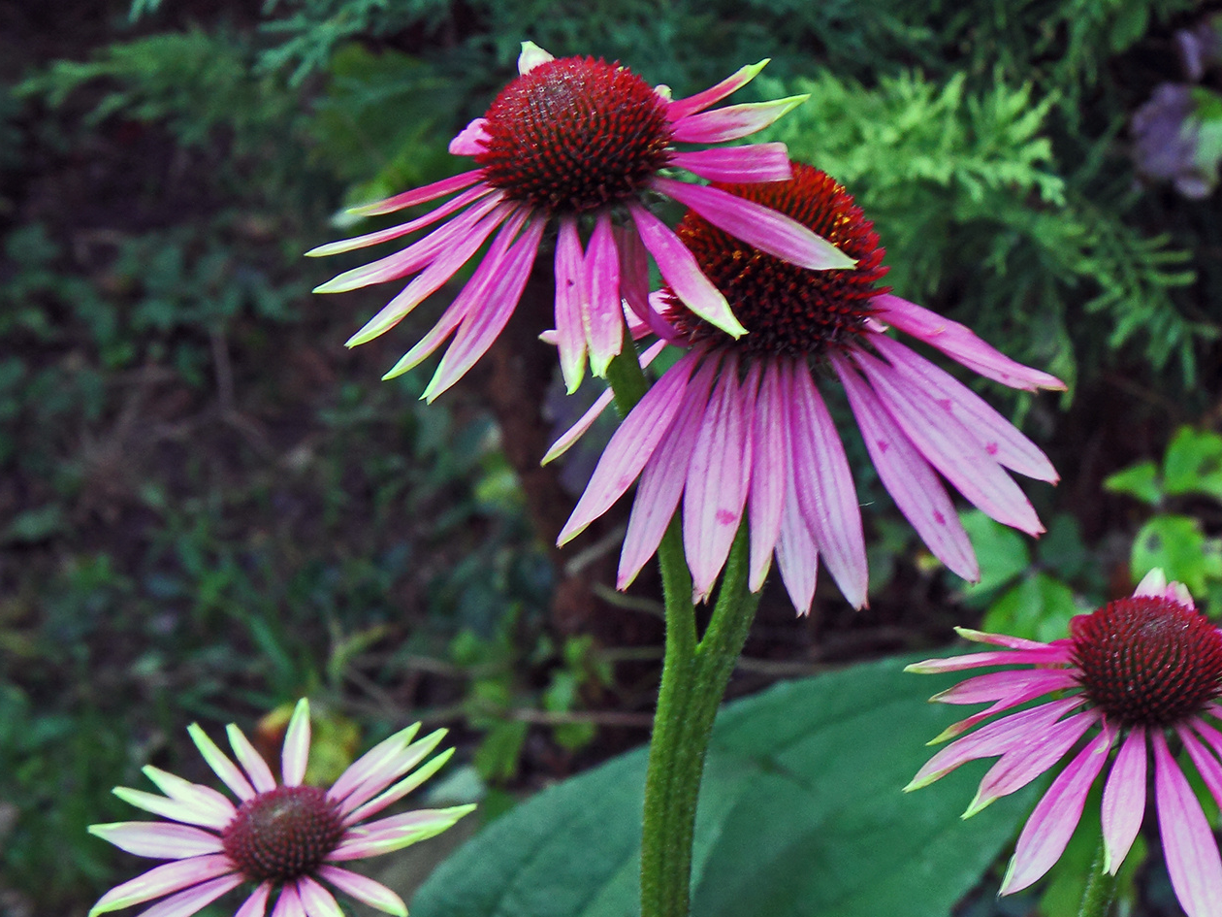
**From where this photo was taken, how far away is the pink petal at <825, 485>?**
27.7 cm

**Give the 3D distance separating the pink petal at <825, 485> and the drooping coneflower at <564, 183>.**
6.1 cm

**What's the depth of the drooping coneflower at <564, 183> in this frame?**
28.3 cm

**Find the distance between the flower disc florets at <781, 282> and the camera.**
29.3 cm

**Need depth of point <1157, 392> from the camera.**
59.8 cm

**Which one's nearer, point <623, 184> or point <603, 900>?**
point <623, 184>

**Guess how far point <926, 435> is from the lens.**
28.5 cm

